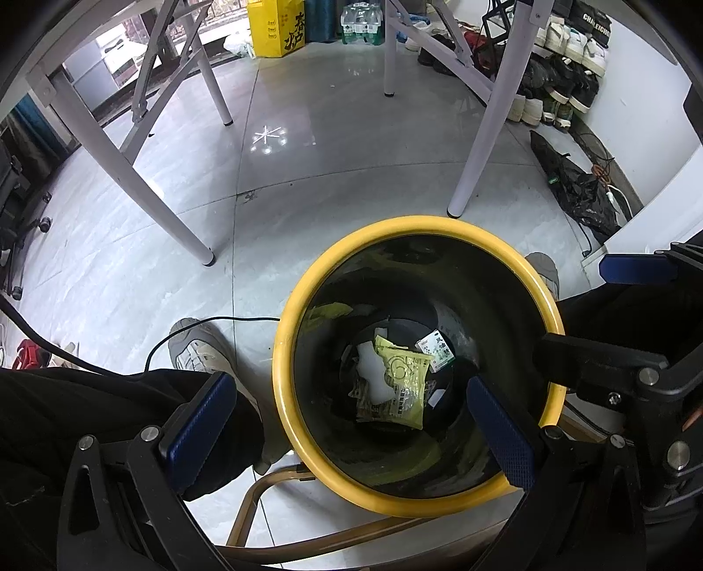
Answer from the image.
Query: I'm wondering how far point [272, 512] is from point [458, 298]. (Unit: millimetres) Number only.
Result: 447
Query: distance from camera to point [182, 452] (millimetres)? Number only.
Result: 62
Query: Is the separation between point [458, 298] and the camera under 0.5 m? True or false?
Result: True.
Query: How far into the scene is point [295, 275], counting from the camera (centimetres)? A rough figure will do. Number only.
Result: 46
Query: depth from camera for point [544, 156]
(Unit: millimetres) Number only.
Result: 521
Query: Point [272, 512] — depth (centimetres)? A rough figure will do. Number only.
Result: 34
